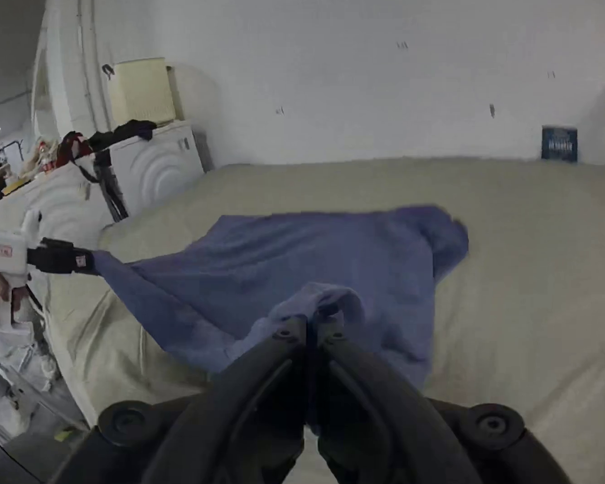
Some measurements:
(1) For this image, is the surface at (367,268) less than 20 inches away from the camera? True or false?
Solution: True
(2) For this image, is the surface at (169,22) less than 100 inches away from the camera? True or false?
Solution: True
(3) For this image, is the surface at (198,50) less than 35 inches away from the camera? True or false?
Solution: False
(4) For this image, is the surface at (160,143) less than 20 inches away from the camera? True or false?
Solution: False
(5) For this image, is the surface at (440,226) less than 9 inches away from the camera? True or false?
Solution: False
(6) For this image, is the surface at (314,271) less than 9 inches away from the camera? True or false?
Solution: False
